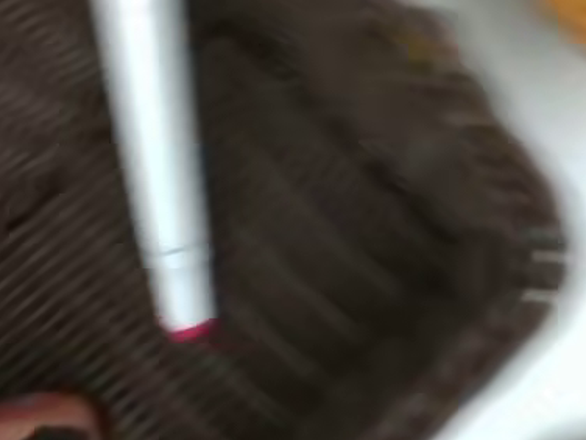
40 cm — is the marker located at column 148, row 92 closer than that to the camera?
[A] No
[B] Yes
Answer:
B
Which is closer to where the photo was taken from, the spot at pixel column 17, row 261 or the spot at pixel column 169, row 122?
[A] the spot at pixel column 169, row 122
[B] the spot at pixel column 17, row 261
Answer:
A
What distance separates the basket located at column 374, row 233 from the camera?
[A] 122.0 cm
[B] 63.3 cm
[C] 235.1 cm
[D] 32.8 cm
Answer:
D
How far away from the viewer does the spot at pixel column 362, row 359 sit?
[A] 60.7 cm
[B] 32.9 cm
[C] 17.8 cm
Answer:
B
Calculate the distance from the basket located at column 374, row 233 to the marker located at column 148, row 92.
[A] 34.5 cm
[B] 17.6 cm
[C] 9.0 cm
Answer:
C
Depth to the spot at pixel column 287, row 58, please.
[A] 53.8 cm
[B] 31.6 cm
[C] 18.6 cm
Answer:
B
